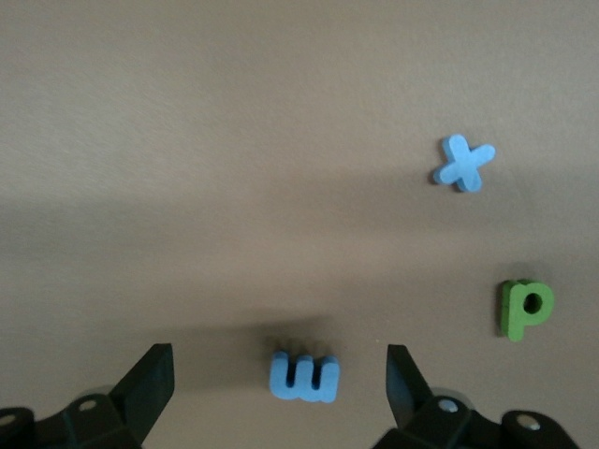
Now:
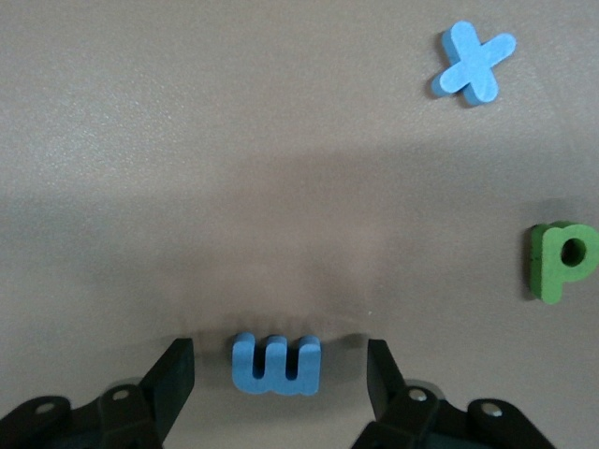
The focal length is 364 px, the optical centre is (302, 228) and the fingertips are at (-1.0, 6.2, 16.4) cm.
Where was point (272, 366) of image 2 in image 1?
[301, 378]
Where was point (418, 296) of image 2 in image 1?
[415, 330]
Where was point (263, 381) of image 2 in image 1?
[293, 389]
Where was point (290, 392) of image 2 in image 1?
[313, 399]
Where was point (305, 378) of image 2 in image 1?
[326, 389]
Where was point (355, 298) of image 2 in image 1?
[366, 329]
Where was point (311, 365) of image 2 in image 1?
[331, 379]
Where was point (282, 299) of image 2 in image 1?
[311, 327]
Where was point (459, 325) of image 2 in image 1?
[445, 353]
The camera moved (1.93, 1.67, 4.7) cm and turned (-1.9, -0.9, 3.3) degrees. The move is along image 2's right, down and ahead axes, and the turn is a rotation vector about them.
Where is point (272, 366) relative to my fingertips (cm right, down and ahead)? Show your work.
Match in image 1: (301, 378)
Lens distortion: small
Corrected for the turn = (301, 378) rotated by (1.9, 0.9, -3.3) degrees = (315, 364)
Parallax in x = 315 - 272 = 43 px
Pixels from centre = 315 - 302 = 13 px
Depth = (focal length * move right - pixels from centre * move ahead) / parallax = (364 * 1.93 - 13 * 4.7) / 43 = (702.52 - 61.1) / 43 = 641.42 / 43 = 14.9 cm
Right of the camera = (x - centre x) * depth / focal length = (272 - 302) * 14.9 / 364 = -1.2 cm
Down from the camera = (y - centre y) * depth / focal length = (366 - 228) * 14.9 / 364 = 5.6 cm
From the fingertips = (right, down, depth) - fingertips = (-1.2, 5.6, 14.9) - (-1.0, 6.2, 16.4) = (-0.2, -0.6, -1.5) cm
Between the fingers? yes
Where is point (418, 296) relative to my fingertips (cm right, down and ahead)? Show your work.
Match in image 1: (415, 330)
Lens distortion: small
Corrected for the turn = (415, 330) rotated by (1.9, 0.9, -3.3) degrees = (426, 311)
Parallax in y = 311 - 296 = 15 px
Pixels from centre = 311 - 228 = 83 px
Depth = (focal length * move down - pixels from centre * move ahead) / parallax = (364 * 1.67 - 83 * 4.7) / 15 = (607.88 - 390.1) / 15 = 217.78 / 15 = 14.5 cm
Right of the camera = (x - centre x) * depth / focal length = (418 - 302) * 14.5 / 364 = 4.6 cm
Down from the camera = (y - centre y) * depth / focal length = (296 - 228) * 14.5 / 364 = 2.7 cm
From the fingertips = (right, down, depth) - fingertips = (4.6, 2.7, 14.5) - (-1.0, 6.2, 16.4) = (5.6, -3.5, -1.9) cm
Between the fingers? no
